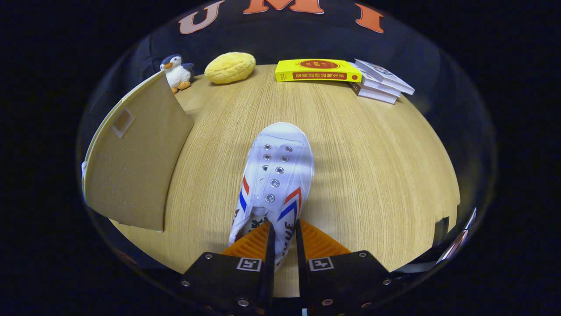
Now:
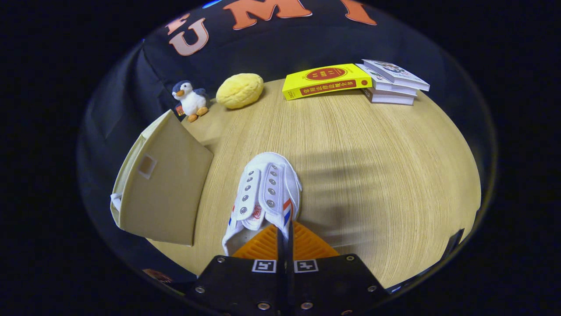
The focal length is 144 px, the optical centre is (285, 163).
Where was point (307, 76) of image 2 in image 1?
[300, 64]
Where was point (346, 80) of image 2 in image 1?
[339, 72]
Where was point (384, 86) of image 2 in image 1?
[372, 83]
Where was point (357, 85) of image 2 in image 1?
[348, 78]
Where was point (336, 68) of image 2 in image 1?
[329, 62]
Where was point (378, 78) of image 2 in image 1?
[367, 76]
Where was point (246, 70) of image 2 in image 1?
[241, 50]
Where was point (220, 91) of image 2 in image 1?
[211, 65]
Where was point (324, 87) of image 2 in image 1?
[316, 75]
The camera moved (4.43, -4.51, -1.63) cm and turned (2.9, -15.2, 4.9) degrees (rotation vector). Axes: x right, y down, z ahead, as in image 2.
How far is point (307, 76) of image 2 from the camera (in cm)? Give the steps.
Match in image 1: (300, 64)
Lens distortion: too large to triangulate
Depth by eye ≈ 37.0 cm
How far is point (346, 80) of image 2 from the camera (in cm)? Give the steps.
Match in image 1: (339, 72)
Lens distortion: too large to triangulate
Depth by eye ≈ 28.9 cm
